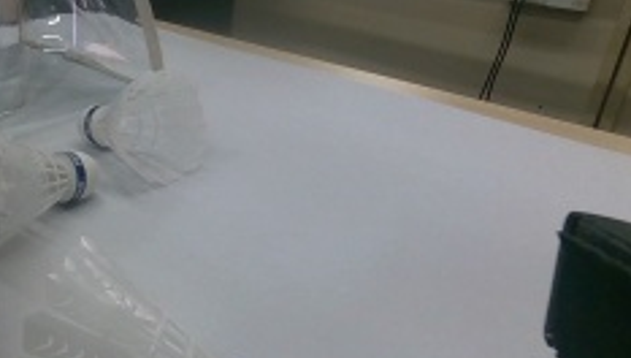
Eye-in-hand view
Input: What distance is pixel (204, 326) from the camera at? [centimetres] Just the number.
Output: 22.2
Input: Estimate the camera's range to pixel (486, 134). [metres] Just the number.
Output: 0.441
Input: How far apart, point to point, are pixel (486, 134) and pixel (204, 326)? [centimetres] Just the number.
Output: 28.5
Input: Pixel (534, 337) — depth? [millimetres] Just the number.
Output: 245
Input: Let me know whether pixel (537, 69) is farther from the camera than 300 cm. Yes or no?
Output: No
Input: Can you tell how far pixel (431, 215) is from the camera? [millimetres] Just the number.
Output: 325
